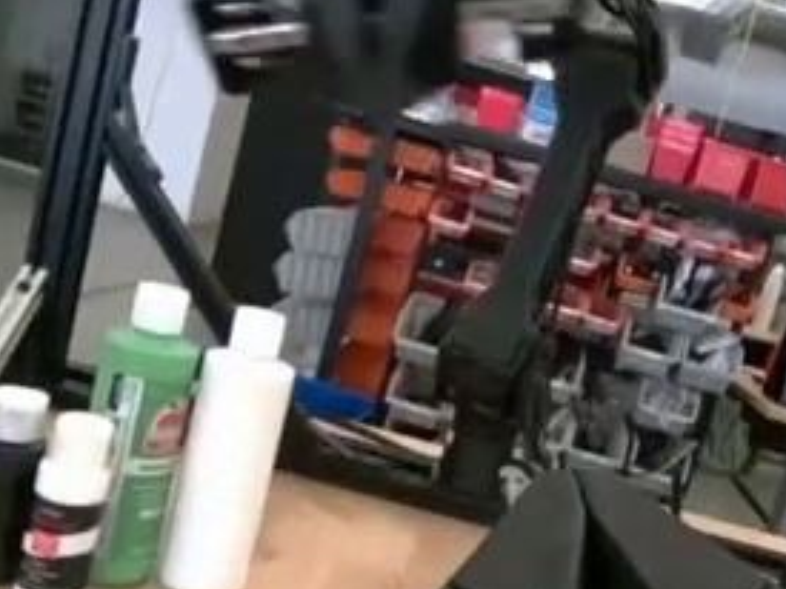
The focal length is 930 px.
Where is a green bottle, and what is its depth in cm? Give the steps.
Position in the image: (150, 355)
Edge pixels: (105, 586), (165, 283)
Size in pixels = sqrt((165 - 105)^2 + (586 - 283)^2) = 309 px
Real size: about 16.7 cm
Depth = focal length * real size / size in pixels = 930 * 16.7 / 309 = 50.3 cm
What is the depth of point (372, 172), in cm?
256.8
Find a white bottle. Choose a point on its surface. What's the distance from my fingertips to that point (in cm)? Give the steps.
Where the fingertips would meet: at (571, 507), depth: about 10.9 cm
White bottle: at (244, 381), depth: about 49.3 cm
Forward = object depth - fingertip depth = 49.3 - 10.9 = 38.4 cm
Right of the fingertips: about -13.6 cm
Down from the fingertips: about -0.1 cm
Straight-line distance = sqrt(forward^2 + right^2 + down^2) = sqrt(38.4^2 + (-13.6)^2 + (-0.1)^2) = 40.7 cm
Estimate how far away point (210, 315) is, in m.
0.718
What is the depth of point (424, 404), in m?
2.330
